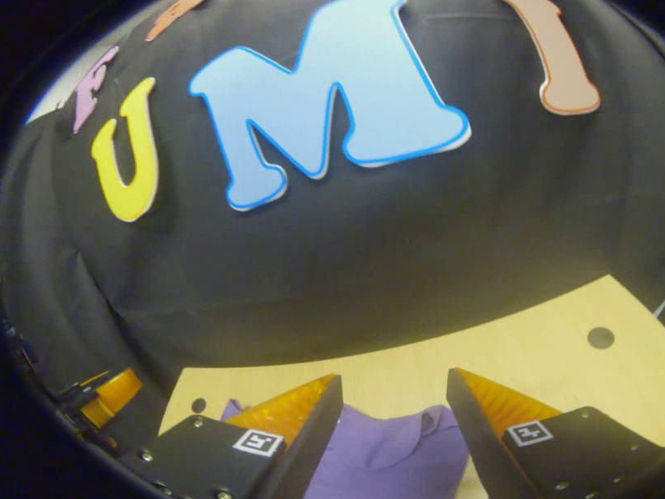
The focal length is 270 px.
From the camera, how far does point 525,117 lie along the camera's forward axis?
0.793 ft

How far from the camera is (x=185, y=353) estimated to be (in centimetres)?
67.2

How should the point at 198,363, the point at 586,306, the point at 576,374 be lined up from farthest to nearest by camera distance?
the point at 198,363 > the point at 586,306 > the point at 576,374

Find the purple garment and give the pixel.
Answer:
[383, 464]

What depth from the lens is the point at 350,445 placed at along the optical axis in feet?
0.994

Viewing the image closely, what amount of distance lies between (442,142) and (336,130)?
0.425 feet

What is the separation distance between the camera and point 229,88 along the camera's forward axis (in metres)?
0.278

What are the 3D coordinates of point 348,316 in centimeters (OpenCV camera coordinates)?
(2.6, 14.2, 48.0)

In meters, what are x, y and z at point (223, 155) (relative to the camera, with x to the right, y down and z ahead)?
(-0.162, -0.150, 0.335)

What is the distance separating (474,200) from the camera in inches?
12.80

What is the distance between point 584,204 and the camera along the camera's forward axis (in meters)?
0.292

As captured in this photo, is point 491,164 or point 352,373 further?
point 352,373

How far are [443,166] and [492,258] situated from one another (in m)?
0.203

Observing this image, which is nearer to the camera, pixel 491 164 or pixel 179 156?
pixel 491 164

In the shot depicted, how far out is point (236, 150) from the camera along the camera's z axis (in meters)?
0.334

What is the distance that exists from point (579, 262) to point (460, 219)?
1.037 feet

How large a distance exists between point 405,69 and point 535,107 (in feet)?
0.628

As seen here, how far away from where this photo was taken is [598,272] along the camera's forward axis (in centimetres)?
36.1
